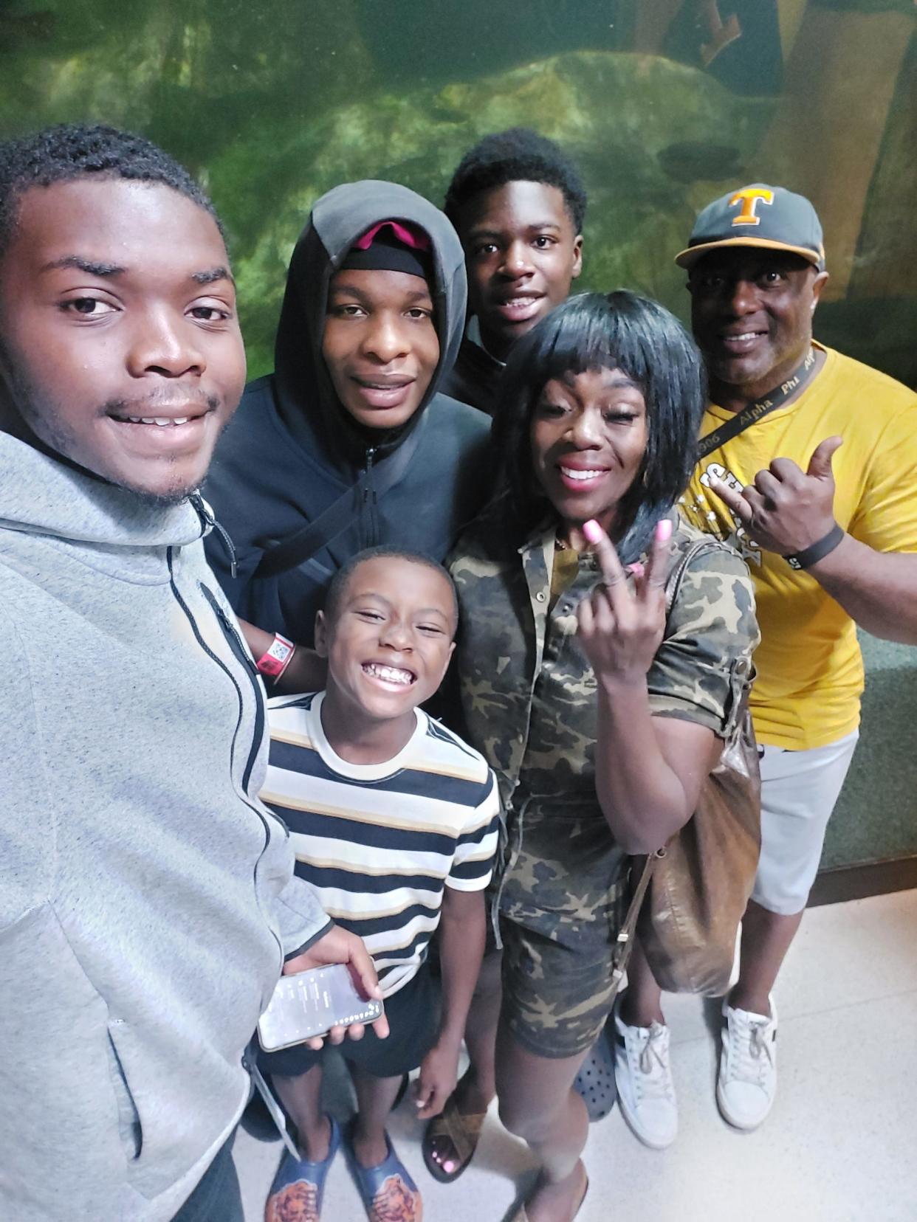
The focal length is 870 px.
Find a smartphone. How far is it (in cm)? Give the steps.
Pixel: (313, 1007)
Edges: (258, 1026), (379, 1001)
Size in pixels = sqrt((379 - 258)^2 + (1026 - 1001)^2) = 124 px
Actual size ≈ 14.0 cm
Depth = focal length * actual size / size in pixels = 870 * 14.0 / 124 = 98.2 cm
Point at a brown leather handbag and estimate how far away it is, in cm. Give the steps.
Pixel: (706, 852)
Edges: (692, 991), (710, 544)
Size in pixels = sqrt((710 - 692)^2 + (991 - 544)^2) = 447 px
Actual size ≈ 57.1 cm
Depth = focal length * actual size / size in pixels = 870 * 57.1 / 447 = 111.1 cm
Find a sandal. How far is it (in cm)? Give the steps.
Pixel: (454, 1134)
Edges: (438, 1179), (454, 1095)
Size in pixels = sqrt((454 - 438)^2 + (1179 - 1095)^2) = 86 px
Actual size ≈ 14.2 cm
Depth = focal length * actual size / size in pixels = 870 * 14.2 / 86 = 143.7 cm
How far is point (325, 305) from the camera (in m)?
1.068
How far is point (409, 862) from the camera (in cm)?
104.1
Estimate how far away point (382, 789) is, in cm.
102.8
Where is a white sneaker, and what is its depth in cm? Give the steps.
Pixel: (646, 1083)
Edges: (616, 1009), (658, 1149)
Size in pixels = sqrt((658 - 616)^2 + (1149 - 1009)^2) = 146 px
Actual size ≈ 25.3 cm
Depth = focal length * actual size / size in pixels = 870 * 25.3 / 146 = 150.8 cm
